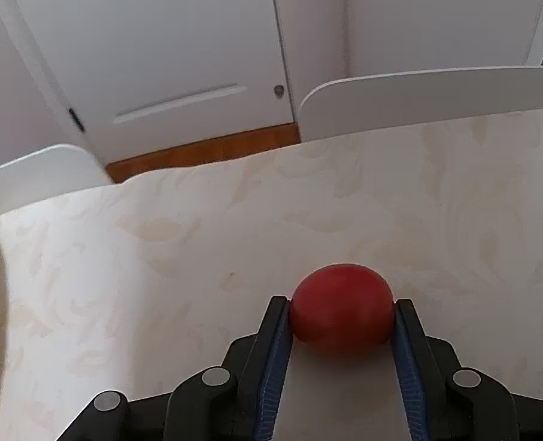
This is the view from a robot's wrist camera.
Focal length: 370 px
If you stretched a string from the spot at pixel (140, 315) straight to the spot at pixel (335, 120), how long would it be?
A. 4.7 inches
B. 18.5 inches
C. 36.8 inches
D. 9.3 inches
A. 4.7 inches
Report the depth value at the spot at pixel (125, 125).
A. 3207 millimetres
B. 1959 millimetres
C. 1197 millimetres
C. 1197 millimetres
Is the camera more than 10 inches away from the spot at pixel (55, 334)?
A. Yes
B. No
B. No
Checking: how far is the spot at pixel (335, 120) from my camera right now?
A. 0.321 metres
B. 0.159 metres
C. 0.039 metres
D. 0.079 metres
B. 0.159 metres
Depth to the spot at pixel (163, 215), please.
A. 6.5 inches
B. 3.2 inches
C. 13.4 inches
A. 6.5 inches
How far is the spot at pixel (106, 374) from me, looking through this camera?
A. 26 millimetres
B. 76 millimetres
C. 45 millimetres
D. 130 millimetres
D. 130 millimetres
